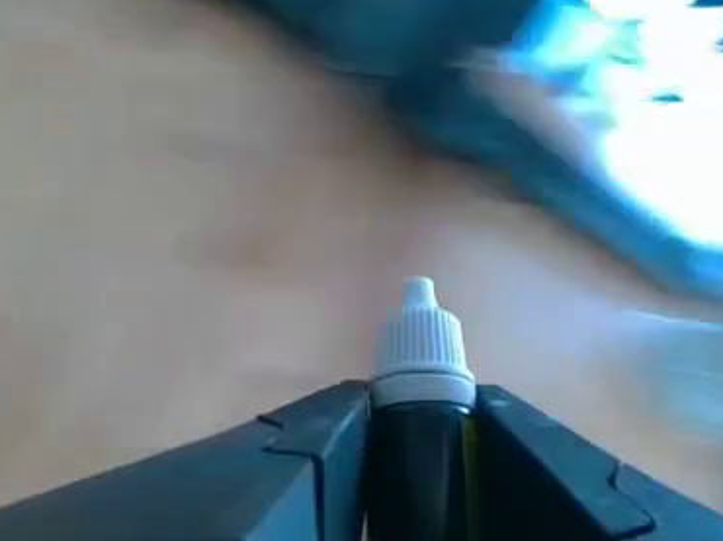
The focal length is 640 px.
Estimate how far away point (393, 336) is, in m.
0.11
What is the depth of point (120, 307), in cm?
23.8
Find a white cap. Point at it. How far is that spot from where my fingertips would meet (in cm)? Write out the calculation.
Where the fingertips would meet: pixel (429, 409), depth ≈ 10.9 cm
White cap: pixel (423, 374), depth ≈ 9.9 cm
Forward = object depth − fingertip depth = 9.9 − 10.9 = -1.0 cm
Right of the fingertips ≈ -0.2 cm
Down from the fingertips ≈ -0.7 cm
Total distance = √(forward² + right² + down²) = √((-1.0)² + (-0.2)² + (-0.7)²) = 1.2 cm
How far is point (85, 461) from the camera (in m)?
0.21
